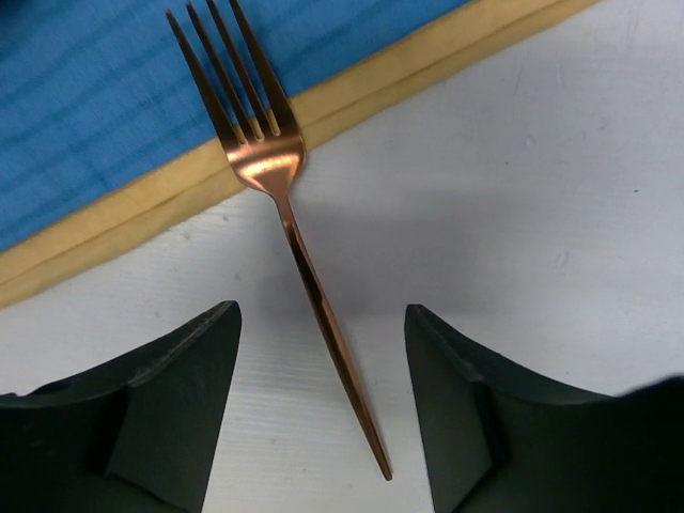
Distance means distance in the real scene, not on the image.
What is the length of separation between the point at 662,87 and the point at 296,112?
123mm

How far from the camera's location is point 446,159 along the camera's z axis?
0.489ft

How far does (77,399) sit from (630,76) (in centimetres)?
17.7

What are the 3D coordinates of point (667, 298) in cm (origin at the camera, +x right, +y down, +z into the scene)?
(13.8, 1.5, 17.2)

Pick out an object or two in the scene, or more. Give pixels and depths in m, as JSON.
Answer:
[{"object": "mat", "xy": [108, 87], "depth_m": 0.134}]

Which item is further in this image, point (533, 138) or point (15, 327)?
point (15, 327)

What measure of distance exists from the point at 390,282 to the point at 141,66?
0.116 m

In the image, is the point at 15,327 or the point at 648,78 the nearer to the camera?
the point at 648,78

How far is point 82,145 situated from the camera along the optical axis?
141 millimetres

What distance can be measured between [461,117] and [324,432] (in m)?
0.153

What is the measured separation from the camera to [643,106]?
0.463 feet

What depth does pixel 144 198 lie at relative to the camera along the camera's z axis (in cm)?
15.0

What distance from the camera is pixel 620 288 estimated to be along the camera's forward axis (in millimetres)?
170

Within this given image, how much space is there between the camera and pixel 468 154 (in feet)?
0.487

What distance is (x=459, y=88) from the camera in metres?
0.140

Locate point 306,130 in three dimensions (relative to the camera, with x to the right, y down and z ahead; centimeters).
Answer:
(-1.1, -4.5, 14.3)

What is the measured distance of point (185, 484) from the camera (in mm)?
99

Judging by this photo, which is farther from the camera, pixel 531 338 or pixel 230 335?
pixel 531 338
